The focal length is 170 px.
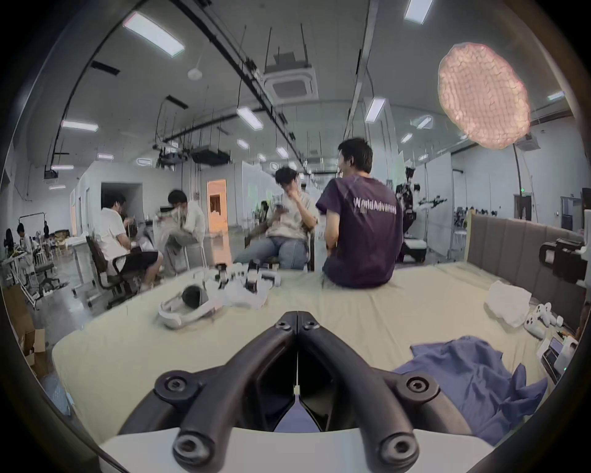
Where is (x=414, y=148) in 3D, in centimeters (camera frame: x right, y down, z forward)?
(502.3, -375.0, 570.6)

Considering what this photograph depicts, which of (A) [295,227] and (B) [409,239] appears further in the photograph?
(B) [409,239]

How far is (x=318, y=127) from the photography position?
6.429m

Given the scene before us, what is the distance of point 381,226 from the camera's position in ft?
2.294

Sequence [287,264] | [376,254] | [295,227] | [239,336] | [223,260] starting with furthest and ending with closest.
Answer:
1. [223,260]
2. [295,227]
3. [287,264]
4. [376,254]
5. [239,336]

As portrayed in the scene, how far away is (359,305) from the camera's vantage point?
619 millimetres

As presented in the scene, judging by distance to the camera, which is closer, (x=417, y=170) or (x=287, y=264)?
(x=287, y=264)

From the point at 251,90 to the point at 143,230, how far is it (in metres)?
3.476

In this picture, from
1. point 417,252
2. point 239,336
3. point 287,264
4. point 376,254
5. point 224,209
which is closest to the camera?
point 239,336

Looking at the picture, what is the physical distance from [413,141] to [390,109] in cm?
182.3

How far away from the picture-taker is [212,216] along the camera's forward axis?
22.846 feet

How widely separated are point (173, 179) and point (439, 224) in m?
8.886

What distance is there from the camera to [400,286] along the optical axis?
0.724 meters

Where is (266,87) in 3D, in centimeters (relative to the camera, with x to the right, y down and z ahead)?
(-55.4, -282.0, 247.4)

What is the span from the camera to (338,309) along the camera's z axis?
60.1cm

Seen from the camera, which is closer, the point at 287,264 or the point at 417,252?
the point at 287,264

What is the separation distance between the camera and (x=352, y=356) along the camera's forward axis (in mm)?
61

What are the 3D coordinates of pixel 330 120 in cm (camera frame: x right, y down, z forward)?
(138.7, -469.4, 597.2)

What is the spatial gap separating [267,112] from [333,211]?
464.1cm

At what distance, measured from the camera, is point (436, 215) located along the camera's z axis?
2504 millimetres

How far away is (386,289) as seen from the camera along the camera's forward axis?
0.712m

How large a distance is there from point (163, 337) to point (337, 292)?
0.708 meters

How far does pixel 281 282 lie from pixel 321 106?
676.4 cm
